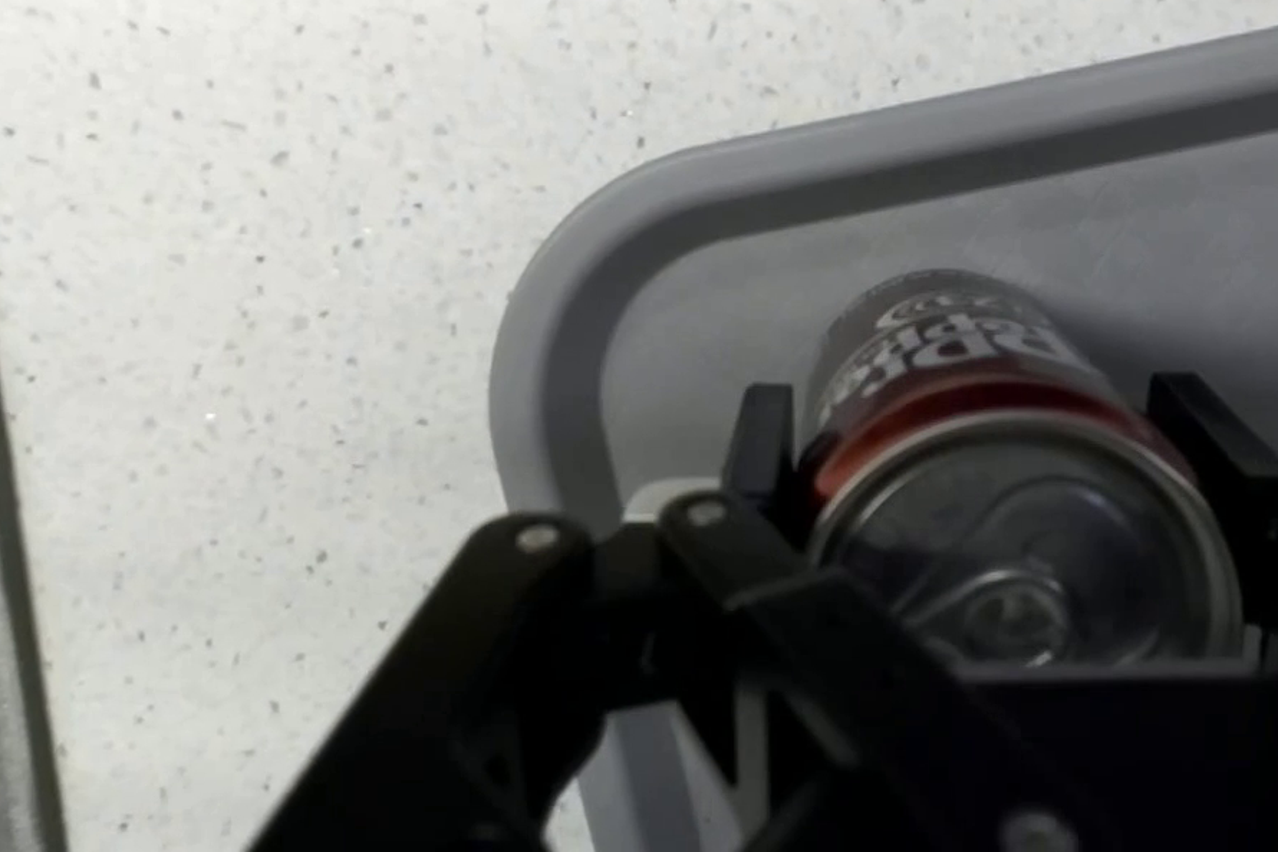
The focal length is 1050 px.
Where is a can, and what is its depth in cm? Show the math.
Position in the image: (1014, 516)
Endpoints: (800, 471), (1183, 463)
Apparent size = √((1183 − 800)² + (471 − 463)²) = 383 px
Actual size ≈ 4.9 cm
Distance from the camera = focal length × actual size / apparent size = 1050 × 4.9 / 383 = 13.4 cm
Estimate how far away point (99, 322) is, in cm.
24.4
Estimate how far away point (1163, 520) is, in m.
0.132
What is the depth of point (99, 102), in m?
0.234
